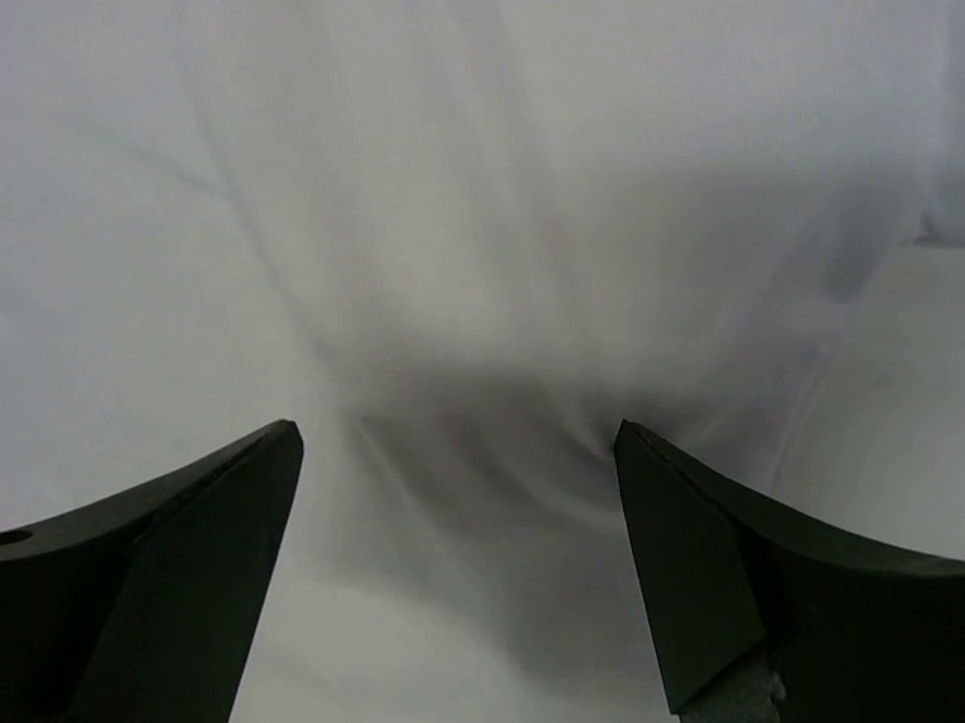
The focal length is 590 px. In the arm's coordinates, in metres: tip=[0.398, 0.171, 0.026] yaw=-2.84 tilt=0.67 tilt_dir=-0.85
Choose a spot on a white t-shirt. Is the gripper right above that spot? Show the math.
White t-shirt: at (454, 234)
Where the gripper would land: (475, 418)
Offset right in the picture ≈ -0.006 m
Offset up in the picture ≈ 0.049 m
Picture right, in the arm's axes = (cos(yaw), sin(yaw)) = (cos(-2.84), sin(-2.84)) = (-0.955, -0.297)
Picture up, in the arm's axes = (-sin(yaw), cos(yaw)) = (0.297, -0.955)
Move = offset right * picture right + offset up * picture up = -0.006 * (-0.955, -0.297) + 0.049 * (0.297, -0.955) = (0.020, -0.045) m
Goal = tip + move = (0.398, 0.171) + (0.020, -0.045) = (0.418, 0.126) m
Distance to move = sqrt(0.020^2 + (-0.045)^2) = 0.049 m
Lined up (within 0.02 m)? 0.049 >= 0.02, so no
